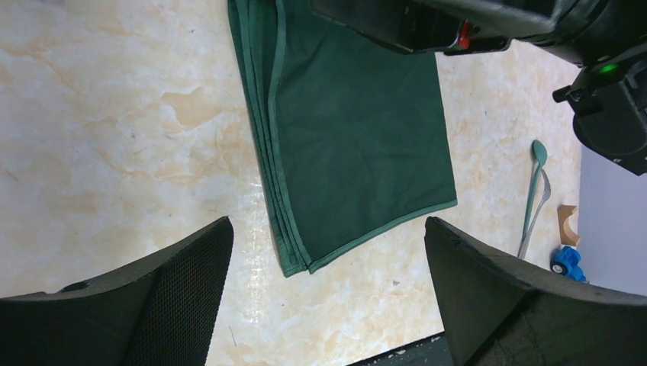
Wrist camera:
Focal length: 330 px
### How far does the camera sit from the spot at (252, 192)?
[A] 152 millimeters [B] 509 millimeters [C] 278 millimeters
[C] 278 millimeters

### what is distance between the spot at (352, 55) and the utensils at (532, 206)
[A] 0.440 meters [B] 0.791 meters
[A] 0.440 meters

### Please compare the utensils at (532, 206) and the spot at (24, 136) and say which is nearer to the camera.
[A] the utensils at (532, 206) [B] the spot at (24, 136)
[B] the spot at (24, 136)

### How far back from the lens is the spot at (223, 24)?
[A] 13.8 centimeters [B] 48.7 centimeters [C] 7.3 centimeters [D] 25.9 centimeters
[D] 25.9 centimeters

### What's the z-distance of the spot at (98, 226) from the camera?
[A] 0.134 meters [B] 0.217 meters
[B] 0.217 meters

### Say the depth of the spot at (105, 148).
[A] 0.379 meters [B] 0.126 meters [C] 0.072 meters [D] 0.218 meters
[D] 0.218 meters

